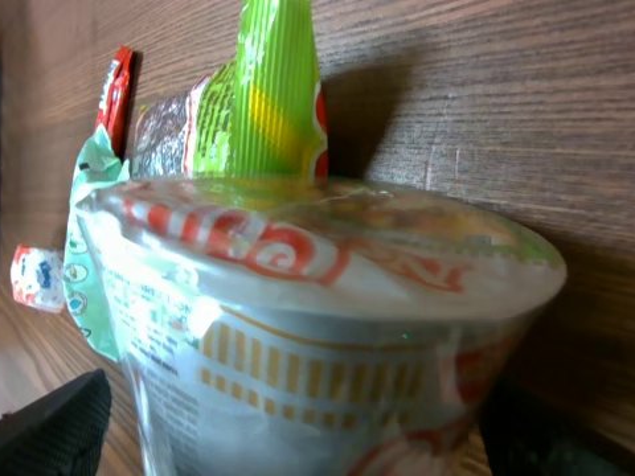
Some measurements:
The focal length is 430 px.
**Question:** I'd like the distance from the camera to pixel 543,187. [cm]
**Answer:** 11 cm from the camera.

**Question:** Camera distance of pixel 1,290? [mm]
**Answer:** Its depth is about 531 mm.

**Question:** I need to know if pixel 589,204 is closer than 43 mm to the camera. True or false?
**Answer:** False.

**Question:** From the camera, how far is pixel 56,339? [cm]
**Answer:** 38 cm.

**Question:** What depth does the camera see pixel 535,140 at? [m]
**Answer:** Roughly 0.11 m.

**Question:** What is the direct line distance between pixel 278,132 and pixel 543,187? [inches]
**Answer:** approx 3 in

